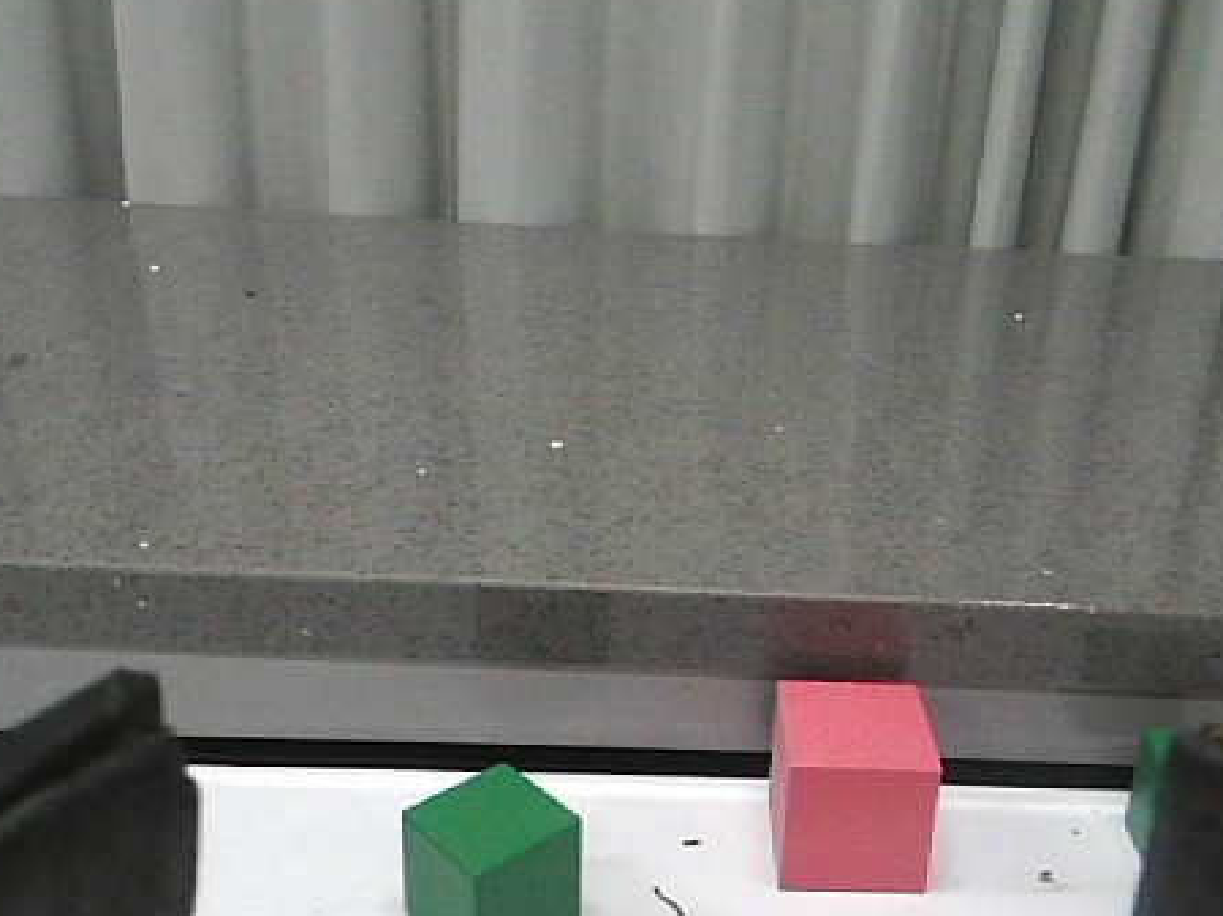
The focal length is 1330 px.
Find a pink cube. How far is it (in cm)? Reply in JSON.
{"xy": [852, 746], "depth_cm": 52.0}
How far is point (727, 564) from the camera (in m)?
0.58
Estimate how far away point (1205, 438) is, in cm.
74.9
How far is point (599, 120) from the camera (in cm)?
110.2
